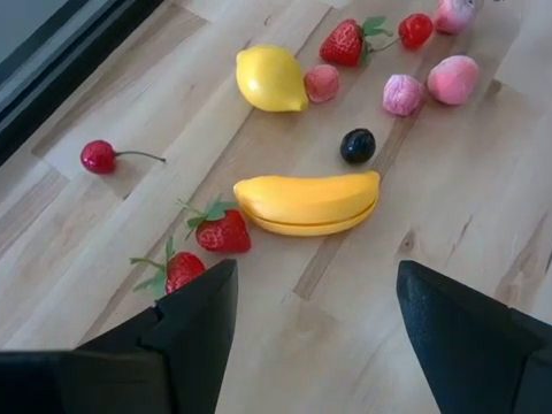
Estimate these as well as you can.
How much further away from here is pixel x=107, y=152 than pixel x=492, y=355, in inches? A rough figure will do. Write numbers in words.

eight inches

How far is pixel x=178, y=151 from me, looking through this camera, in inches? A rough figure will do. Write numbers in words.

eleven inches

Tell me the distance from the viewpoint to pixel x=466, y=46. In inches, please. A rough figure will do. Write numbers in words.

twelve inches

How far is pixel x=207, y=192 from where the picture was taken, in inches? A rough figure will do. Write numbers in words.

ten inches

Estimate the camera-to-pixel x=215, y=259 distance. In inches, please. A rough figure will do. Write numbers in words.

ten inches

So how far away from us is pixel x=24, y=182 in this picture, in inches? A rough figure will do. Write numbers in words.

eleven inches

